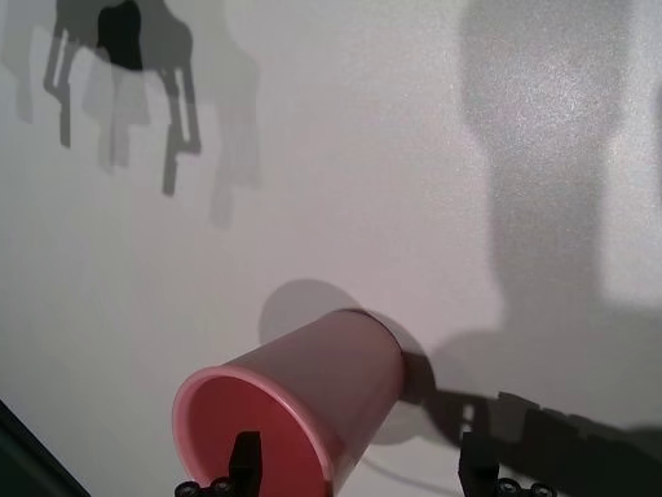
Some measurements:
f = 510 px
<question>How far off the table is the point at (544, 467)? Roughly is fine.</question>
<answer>0 cm.</answer>
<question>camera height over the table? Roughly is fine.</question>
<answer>19 cm.</answer>
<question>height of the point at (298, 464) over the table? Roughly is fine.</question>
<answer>6 cm.</answer>
